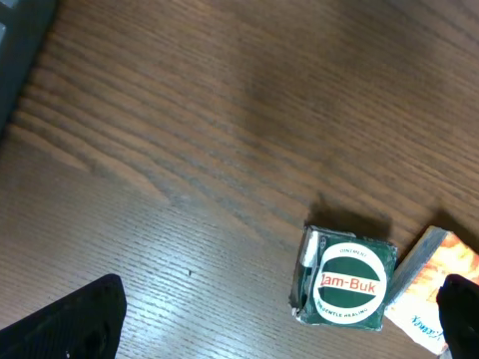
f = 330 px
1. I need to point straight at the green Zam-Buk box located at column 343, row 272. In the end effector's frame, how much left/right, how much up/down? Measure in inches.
right by 1.7 in; down by 3.0 in
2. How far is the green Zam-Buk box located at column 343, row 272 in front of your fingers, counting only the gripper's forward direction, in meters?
0.095 m
